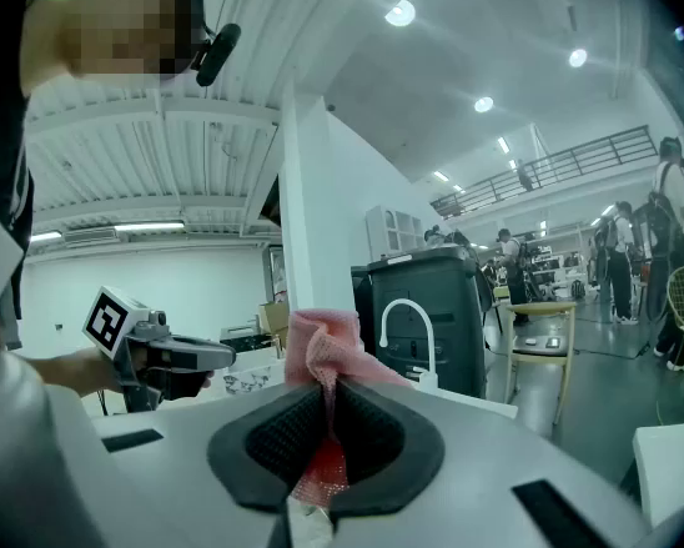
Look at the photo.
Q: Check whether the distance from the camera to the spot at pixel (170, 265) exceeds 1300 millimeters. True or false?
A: true
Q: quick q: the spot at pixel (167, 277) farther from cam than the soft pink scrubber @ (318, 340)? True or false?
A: true
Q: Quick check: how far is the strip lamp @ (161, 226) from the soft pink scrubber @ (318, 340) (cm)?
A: 353.4 centimeters
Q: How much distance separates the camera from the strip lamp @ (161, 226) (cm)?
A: 217.4 centimeters
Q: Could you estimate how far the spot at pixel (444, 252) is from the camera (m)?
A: 0.823 meters
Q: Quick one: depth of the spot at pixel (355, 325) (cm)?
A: 11.0 centimeters
